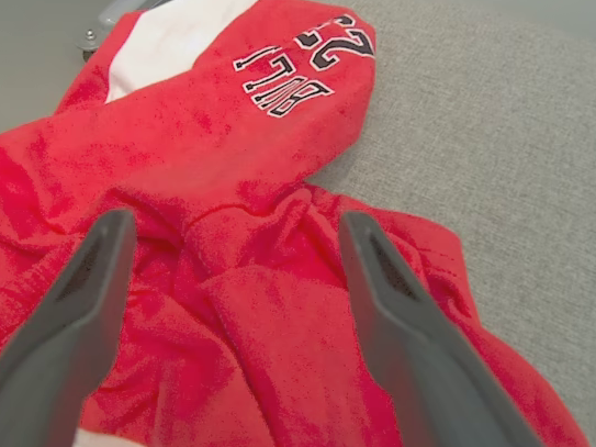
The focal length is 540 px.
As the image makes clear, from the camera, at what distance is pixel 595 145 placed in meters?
0.266

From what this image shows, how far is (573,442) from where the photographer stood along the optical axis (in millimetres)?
152

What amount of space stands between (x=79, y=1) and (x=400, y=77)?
2.640ft

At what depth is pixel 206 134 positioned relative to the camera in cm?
22.7

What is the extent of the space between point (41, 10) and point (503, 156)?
0.888 m

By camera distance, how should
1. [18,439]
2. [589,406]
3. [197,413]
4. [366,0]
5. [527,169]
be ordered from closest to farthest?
1. [18,439]
2. [197,413]
3. [589,406]
4. [527,169]
5. [366,0]

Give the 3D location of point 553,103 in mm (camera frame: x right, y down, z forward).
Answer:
(132, -62, 282)

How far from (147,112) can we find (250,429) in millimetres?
150

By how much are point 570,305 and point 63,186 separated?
0.680 ft

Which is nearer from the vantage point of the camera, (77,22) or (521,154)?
(521,154)

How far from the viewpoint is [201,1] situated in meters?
0.288

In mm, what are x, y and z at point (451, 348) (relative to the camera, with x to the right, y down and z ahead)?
(20, 16, 74)

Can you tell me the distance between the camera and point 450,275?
0.615 feet

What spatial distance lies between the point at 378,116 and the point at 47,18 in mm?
816

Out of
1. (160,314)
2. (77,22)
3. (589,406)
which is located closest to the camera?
(160,314)

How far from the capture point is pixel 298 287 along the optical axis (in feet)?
0.561

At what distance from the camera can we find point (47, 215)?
8.31 inches

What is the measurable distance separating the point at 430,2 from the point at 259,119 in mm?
184

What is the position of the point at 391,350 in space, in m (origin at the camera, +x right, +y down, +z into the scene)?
(0.013, 0.018, 0.079)

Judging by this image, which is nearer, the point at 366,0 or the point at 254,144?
the point at 254,144

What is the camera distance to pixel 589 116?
0.279m

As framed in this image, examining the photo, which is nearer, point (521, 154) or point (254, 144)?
point (254, 144)

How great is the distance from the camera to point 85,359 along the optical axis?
7.6 centimetres
